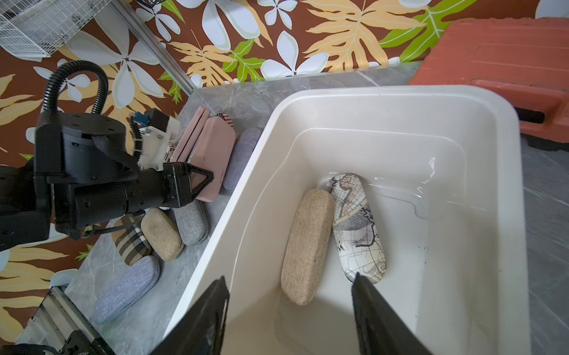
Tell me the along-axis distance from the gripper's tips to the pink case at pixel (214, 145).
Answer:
about 34 cm
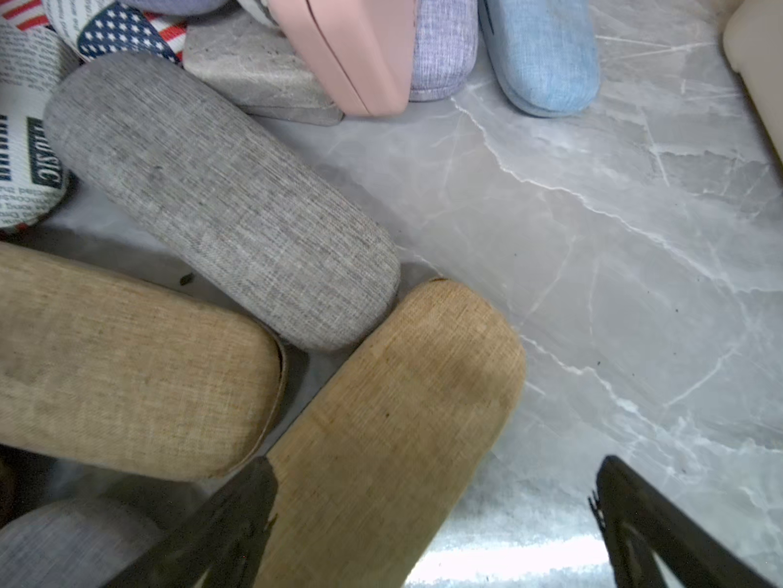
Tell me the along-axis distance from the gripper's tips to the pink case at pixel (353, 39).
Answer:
about 6 cm
